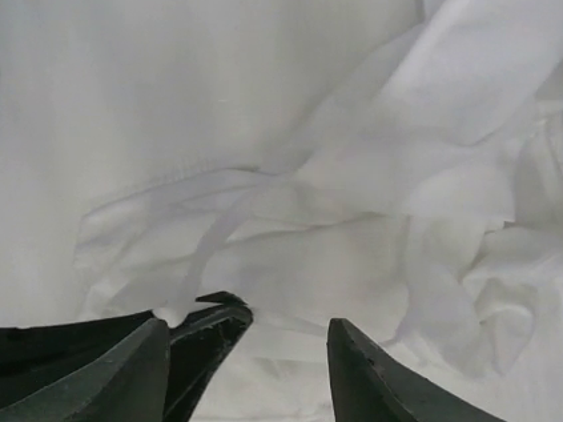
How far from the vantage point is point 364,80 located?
271 mm

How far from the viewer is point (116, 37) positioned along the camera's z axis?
13.03 inches

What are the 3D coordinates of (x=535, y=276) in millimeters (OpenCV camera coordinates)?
(123, 32, 255)

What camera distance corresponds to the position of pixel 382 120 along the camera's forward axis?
0.256 meters

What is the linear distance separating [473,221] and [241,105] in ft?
0.463

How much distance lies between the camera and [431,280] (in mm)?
274

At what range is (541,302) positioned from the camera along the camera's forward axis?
25.6cm

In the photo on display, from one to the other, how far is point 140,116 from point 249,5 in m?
0.094

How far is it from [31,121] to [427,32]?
26.9 centimetres

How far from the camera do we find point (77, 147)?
350 millimetres

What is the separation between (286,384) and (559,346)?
14.9 cm

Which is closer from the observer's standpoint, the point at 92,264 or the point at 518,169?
the point at 518,169

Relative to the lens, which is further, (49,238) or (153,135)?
(49,238)

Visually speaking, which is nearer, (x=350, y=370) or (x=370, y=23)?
(x=350, y=370)

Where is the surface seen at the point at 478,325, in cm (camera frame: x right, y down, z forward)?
(10.1, 5.9, 26.7)

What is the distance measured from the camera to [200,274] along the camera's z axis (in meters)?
0.316

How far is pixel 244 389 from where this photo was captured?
0.320 meters

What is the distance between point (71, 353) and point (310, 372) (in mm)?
164

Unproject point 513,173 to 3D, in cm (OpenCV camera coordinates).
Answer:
(11.1, -1.7, 25.6)

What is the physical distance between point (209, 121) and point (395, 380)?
24.0 centimetres

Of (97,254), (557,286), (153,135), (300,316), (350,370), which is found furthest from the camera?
(97,254)

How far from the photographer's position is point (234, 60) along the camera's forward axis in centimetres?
30.3

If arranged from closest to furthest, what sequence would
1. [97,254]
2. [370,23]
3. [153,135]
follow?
[370,23], [153,135], [97,254]
